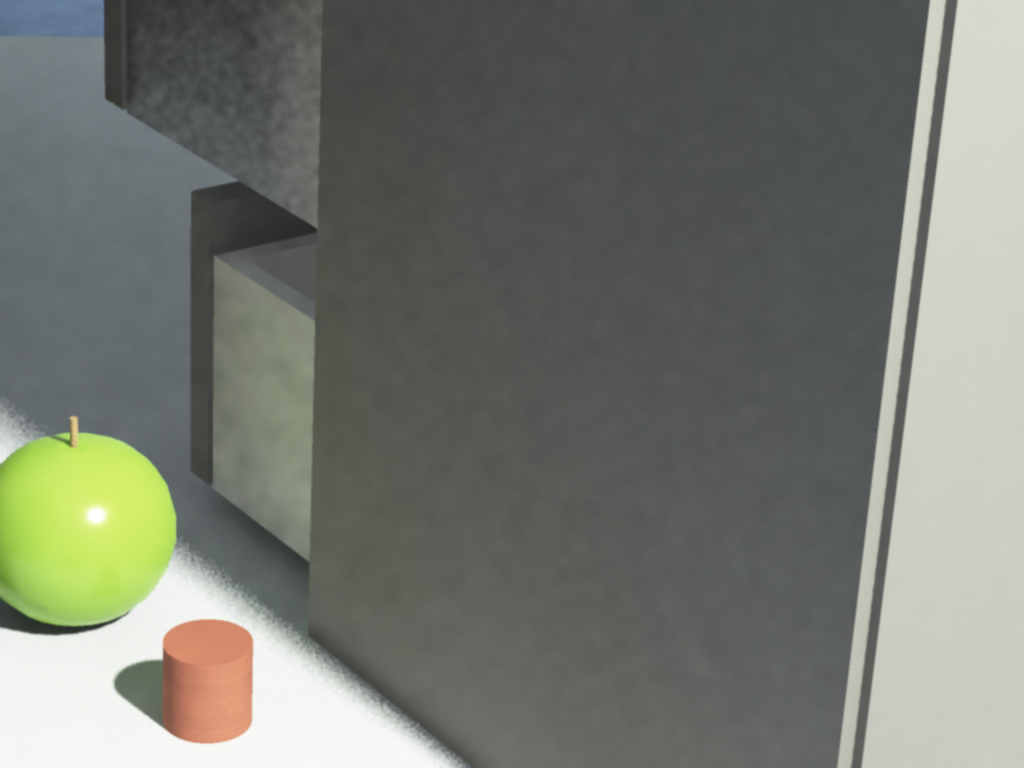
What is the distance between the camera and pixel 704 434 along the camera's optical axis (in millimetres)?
707

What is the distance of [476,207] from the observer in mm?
768

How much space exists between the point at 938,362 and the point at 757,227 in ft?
0.186

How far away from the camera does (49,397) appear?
1051 mm

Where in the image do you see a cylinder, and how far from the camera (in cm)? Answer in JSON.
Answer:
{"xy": [207, 681], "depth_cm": 83.0}

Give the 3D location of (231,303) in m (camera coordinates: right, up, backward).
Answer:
(-0.094, 0.027, -0.929)

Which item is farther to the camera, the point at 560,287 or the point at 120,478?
the point at 120,478

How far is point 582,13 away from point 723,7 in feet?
0.184

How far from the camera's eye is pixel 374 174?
80.7 centimetres

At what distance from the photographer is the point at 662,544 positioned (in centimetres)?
73.2

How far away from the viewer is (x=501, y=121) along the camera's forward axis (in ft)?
2.459

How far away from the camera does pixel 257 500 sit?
945 mm

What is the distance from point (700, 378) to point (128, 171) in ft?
2.018

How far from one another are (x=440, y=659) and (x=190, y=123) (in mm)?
210

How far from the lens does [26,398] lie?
1049 mm

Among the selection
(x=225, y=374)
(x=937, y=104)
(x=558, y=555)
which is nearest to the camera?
(x=937, y=104)

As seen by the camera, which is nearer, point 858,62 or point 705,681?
point 858,62

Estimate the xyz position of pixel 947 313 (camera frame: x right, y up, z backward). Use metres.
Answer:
(0.102, 0.017, -0.647)
